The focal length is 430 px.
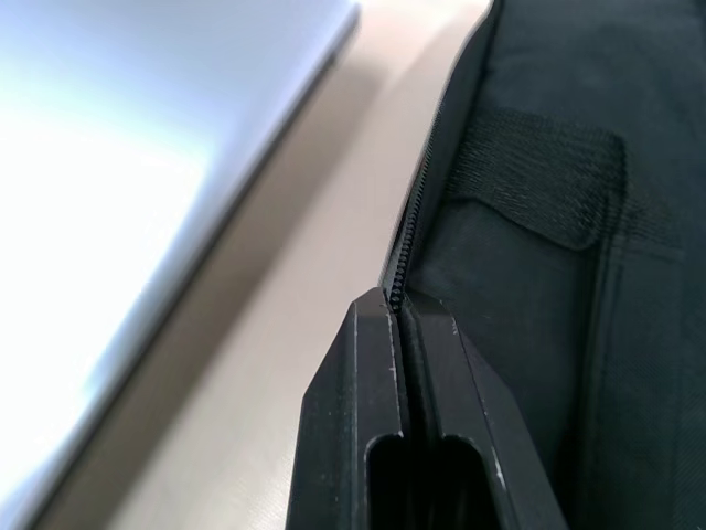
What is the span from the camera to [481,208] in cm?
12.1

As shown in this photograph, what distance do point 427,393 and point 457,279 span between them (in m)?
0.05

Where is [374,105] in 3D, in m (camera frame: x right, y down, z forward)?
(0.008, -0.062, 0.173)

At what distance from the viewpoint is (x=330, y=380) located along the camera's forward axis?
0.218ft

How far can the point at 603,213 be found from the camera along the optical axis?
0.12 m

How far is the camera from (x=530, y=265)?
0.376ft

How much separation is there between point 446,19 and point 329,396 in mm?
188

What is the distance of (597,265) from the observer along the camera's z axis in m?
0.11

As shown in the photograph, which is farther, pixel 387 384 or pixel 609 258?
pixel 609 258

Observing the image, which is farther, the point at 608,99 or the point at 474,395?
the point at 608,99

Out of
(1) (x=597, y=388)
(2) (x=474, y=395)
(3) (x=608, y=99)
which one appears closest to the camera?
(2) (x=474, y=395)

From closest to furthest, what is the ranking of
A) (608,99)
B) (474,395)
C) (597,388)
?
(474,395) < (597,388) < (608,99)

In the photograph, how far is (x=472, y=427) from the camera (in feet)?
0.19

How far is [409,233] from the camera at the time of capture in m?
0.10

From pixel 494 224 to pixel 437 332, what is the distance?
0.06 m

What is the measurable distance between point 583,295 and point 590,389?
24 millimetres

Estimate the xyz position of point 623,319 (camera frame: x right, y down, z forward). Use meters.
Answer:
(0.066, 0.014, 0.106)

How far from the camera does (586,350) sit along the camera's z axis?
103 millimetres

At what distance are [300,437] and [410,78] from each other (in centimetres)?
16.0

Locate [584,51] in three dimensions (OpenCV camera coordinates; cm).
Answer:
(8.1, -7.4, 15.1)

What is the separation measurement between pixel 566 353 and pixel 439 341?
0.167ft

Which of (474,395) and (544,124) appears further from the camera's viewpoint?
(544,124)

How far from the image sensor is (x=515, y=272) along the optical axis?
0.11m
